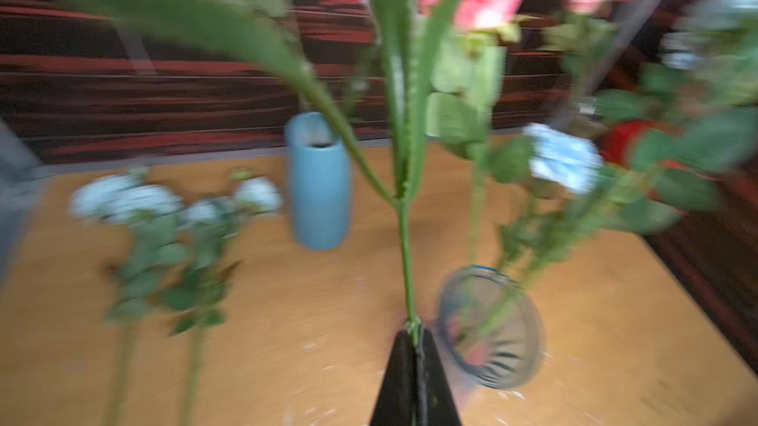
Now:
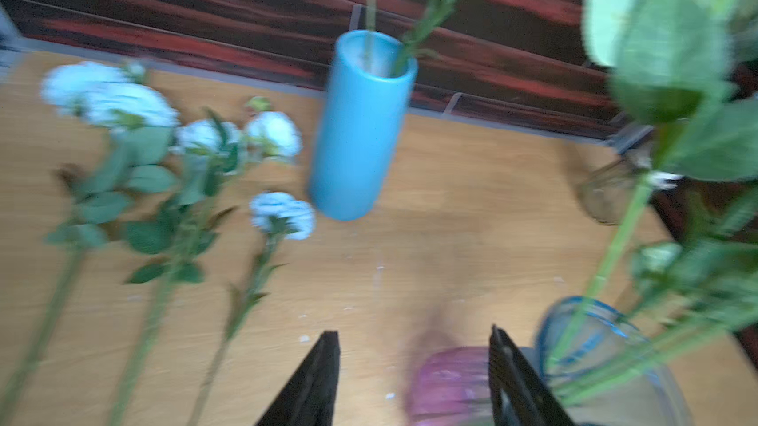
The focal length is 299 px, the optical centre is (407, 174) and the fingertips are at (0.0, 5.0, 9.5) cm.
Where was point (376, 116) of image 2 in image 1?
[326, 172]
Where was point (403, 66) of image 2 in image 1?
[337, 133]
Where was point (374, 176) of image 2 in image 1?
[339, 212]
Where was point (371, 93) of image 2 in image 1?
[317, 160]
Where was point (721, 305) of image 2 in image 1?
[551, 250]
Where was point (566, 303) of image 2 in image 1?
[459, 272]
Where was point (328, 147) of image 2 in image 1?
[299, 199]
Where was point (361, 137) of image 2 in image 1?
[320, 189]
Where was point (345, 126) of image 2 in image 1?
[306, 184]
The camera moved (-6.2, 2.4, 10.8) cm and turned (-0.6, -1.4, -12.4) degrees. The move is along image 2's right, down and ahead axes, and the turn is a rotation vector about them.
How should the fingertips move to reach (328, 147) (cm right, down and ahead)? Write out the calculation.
Same point in image 1: (299, 199)
Lens distortion: small, but non-square pixels can throw off triangulation
Depth by eye ≈ 31.3 cm
Right of the camera = (x − centre x) × depth ÷ focal length = (328 − 407) × 31.3 ÷ 299 = -8.3 cm
Down from the camera = (y − centre y) × depth ÷ focal length = (147 − 174) × 31.3 ÷ 299 = -2.8 cm
From the fingertips = (right, down, depth) − fingertips = (-8.3, -2.8, 31.3) − (0.0, 5.0, 9.5) = (-8.3, -7.8, 21.8) cm
Between the fingers? no
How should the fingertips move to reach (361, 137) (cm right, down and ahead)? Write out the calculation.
Same point in image 1: (320, 189)
Lens distortion: small
With the camera's turn undone = (320, 189) rotated by (0.6, 1.4, 12.4) degrees = (327, 168)
Parallax in x = 327 − 361 = -34 px
Pixels from centre = 327 − 407 = -80 px
Depth = (focal length × move right − pixels from centre × move ahead) ÷ parallax = (299 × (-6.2) − (-80) × 10.8) ÷ (-34) = (-1853.8 − (-864)) ÷ (-34) = -989.8 ÷ (-34) = 29.1 cm
Right of the camera ≈ -4.4 cm
Down from the camera ≈ -3.3 cm
From the fingertips = (right, down, depth) − fingertips = (-4.4, -3.3, 29.1) − (0.0, 5.0, 9.5) = (-4.4, -8.3, 19.6) cm
Between the fingers? no
